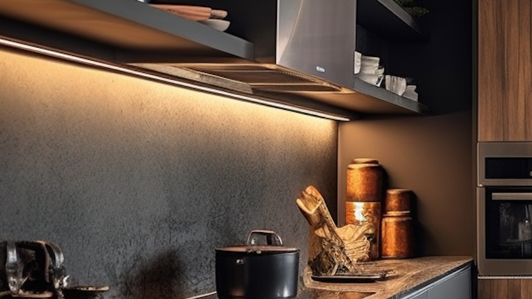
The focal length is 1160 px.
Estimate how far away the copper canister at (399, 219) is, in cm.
574.6
